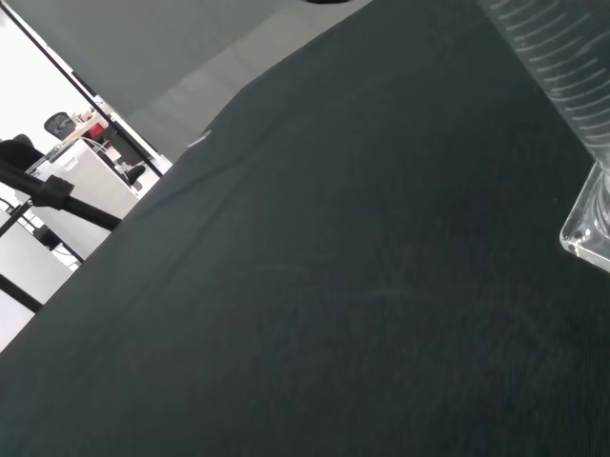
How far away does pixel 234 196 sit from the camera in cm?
47.7

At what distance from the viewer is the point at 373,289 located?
0.240 m

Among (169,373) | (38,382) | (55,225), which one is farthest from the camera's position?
(55,225)

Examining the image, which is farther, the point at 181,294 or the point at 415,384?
the point at 181,294

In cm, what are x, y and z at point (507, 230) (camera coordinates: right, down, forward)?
(7.3, 0.1, 21.5)

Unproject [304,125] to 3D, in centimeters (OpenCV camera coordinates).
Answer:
(-0.3, -9.1, 50.7)

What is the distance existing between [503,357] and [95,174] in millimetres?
2642

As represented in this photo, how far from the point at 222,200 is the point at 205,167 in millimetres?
159

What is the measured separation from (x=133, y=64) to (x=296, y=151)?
64.64 inches

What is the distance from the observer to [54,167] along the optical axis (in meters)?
2.474

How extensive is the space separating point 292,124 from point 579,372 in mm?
419

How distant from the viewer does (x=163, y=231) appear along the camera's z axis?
53.5 cm

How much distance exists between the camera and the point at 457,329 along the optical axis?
19.2 cm

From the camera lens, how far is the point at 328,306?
0.253 metres

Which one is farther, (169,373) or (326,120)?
(326,120)

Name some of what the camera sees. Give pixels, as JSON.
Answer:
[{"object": "cylinder", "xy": [572, 114]}]

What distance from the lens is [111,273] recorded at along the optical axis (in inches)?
21.23

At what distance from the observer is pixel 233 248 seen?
1.257 ft
